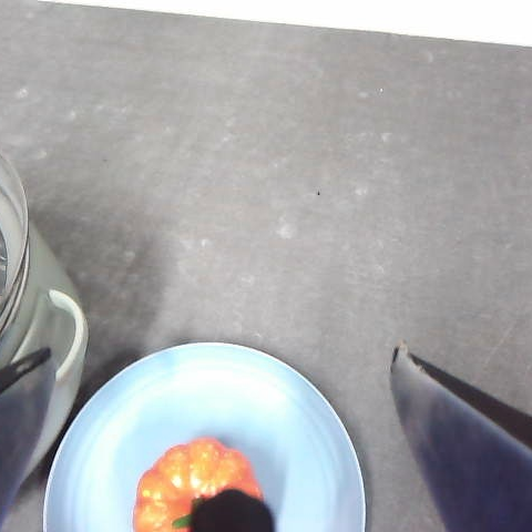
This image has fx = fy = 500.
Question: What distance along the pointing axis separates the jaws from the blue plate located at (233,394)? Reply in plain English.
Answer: The axial distance from the jaws to the blue plate is 0.19 m.

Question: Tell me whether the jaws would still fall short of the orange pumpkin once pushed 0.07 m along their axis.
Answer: yes

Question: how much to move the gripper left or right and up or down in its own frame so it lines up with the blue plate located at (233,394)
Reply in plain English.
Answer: To line the gripper up with the blue plate located at (233,394) in its own frame, it should move 0.01 m right and 0.15 m down.

